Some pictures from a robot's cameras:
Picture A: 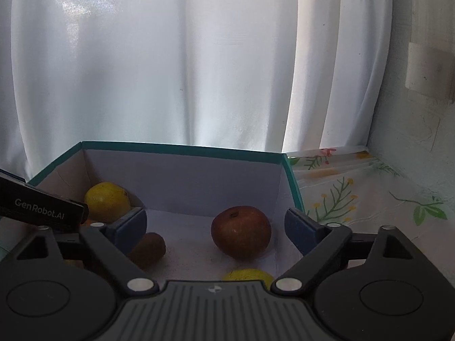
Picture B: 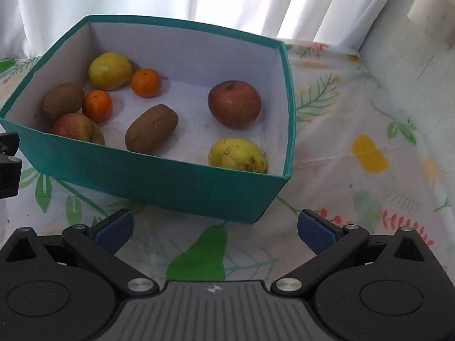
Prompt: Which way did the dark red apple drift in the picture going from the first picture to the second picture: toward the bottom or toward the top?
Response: Toward the top

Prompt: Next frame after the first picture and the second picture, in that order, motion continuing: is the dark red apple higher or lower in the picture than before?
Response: Higher

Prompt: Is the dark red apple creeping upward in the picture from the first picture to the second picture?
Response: Yes

